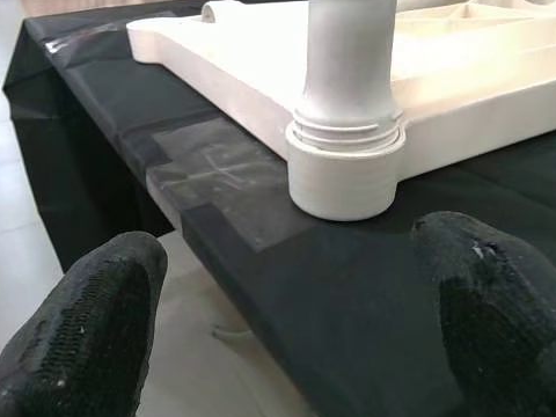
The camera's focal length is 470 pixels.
<question>Straight-line distance, the point at (533,253) to the point at (289,331), in metres? No need to be exact.</question>
<answer>0.11 meters</answer>
<question>The point at (71,35) vs the point at (213,63): how much deeper into the scene is the first, in metres? No need to be exact.</question>
<answer>0.22 meters</answer>
<question>Which sits closer to the camera, the point at (533,253) or the point at (338,321), in this frame?</question>
<answer>the point at (533,253)</answer>
<question>Please report the distance between the lens and the point at (289,331). Give it in metres. No need to be exact.</question>
<answer>0.17 meters</answer>
<question>How far does the point at (554,204) lie from the point of view of this shot, in metres? No need to be exact.</question>
<answer>0.23 meters</answer>
<question>Find the depth of the point at (121,336). Give it in metres. No need to be exact.</question>
<answer>0.08 meters</answer>
<question>Could you tell me how far apart the point at (121,336) and the point at (71,35) really are, in metres? No need to be exact.</question>
<answer>0.59 meters</answer>
